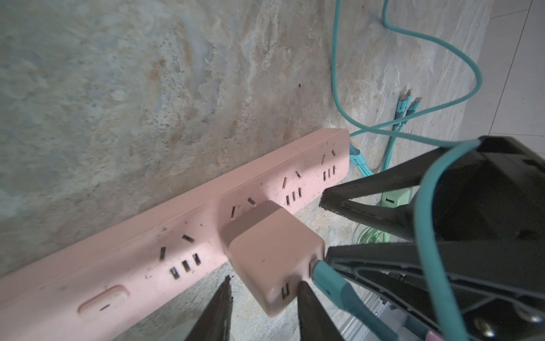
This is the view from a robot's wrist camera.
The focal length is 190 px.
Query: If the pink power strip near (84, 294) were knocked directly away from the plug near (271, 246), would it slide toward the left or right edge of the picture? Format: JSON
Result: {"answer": "left"}
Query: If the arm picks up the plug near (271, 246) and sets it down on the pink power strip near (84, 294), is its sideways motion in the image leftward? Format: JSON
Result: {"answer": "yes"}
